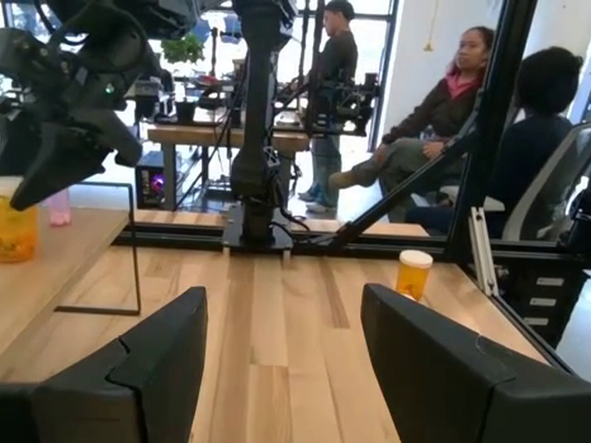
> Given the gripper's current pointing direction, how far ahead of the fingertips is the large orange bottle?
238 mm.
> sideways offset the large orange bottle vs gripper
Left 217 mm.
